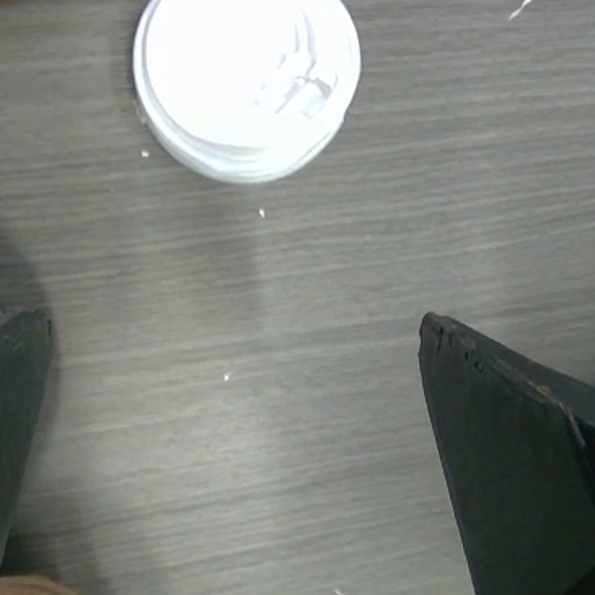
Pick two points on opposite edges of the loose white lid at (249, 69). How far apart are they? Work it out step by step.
Physical size ≈ 8.8 cm
Edges: (136, 32), (350, 103)
Apparent size = √((350 − 136)² + (103 − 32)²) = 225 px
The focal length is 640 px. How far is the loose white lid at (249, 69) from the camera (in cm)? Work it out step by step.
Depth = focal length × physical size ÷ apparent size = 640 × 8.8 ÷ 225 = 25.0 cm
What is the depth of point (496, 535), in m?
0.107
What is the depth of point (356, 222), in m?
0.286
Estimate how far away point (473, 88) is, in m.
0.293
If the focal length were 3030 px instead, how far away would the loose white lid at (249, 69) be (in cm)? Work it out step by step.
Depth = focal length × physical size ÷ apparent size = 3030 × 8.8 ÷ 225 = 118.5 cm
